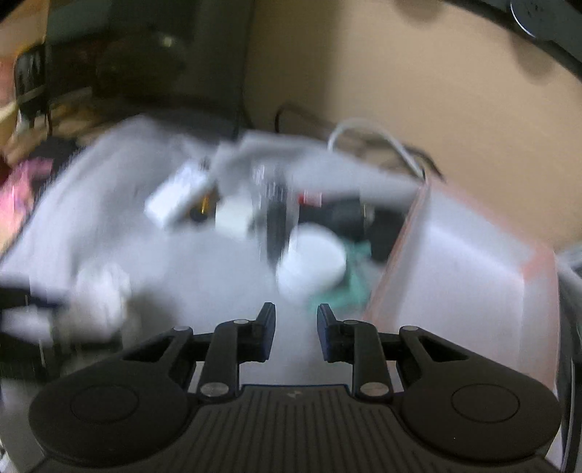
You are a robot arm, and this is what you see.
**Question:** Q: distance between the spot at pixel <100, 219> and the spot at pixel <482, 177>?
1) 49.0 cm
2) 24.2 cm
**Answer:** 1

**Question:** Which is nearest the camera out of the spot at pixel <356, 24> and the spot at pixel <233, 369>?
1) the spot at pixel <233, 369>
2) the spot at pixel <356, 24>
**Answer:** 1

**Question:** Estimate how far from the lens the spot at pixel <240, 48> is.
1) 75.4 cm
2) 11.1 cm
3) 21.0 cm
4) 39.8 cm
**Answer:** 3

**Question:** I'd like the distance from the camera to the spot at pixel <482, 177>.
1) 5.3 cm
2) 29.4 cm
3) 9.4 cm
4) 16.6 cm
**Answer:** 2

**Question:** Estimate depth: the spot at pixel <141, 97>.
1) 31.1 cm
2) 62.4 cm
**Answer:** 1

**Question:** Length of the straight line joining the spot at pixel <233, 369> and the spot at pixel <450, 134>?
1) 58.6 cm
2) 95.9 cm
3) 35.9 cm
**Answer:** 3

**Question:** What depth does the camera see the spot at pixel <450, 134> at?
1) 28.6 cm
2) 58.8 cm
**Answer:** 1

**Question:** Along the viewing direction, how far away is the spot at pixel <100, 219>?
1) 9.4 cm
2) 15.6 cm
3) 26.1 cm
**Answer:** 3

